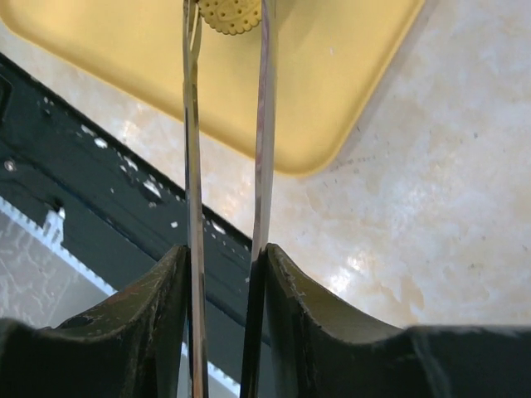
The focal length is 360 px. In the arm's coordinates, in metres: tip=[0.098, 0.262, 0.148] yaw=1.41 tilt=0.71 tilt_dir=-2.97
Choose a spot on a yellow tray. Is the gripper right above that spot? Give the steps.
Yellow tray: at (116, 36)
Where the gripper would land: (279, 192)
Error right in the image ≈ -0.131 m
Error up in the image ≈ 0.119 m
Image right, in the arm's axes = (cos(yaw), sin(yaw)) = (cos(1.41), sin(1.41)) = (0.160, 0.987)
Image up, in the arm's axes = (-sin(yaw), cos(yaw)) = (-0.987, 0.160)
Move = error right × image right + error up × image up = -0.131 × (0.160, 0.987) + 0.119 × (-0.987, 0.160) = (-0.138, -0.110) m
New position = tip + move = (0.098, 0.262) + (-0.138, -0.110) = (-0.040, 0.152) m
Length of the move = √((-0.138)² + (-0.110)²) = 0.176 m
Lined up (within 0.02 m)? 0.176 ≥ 0.02, so no
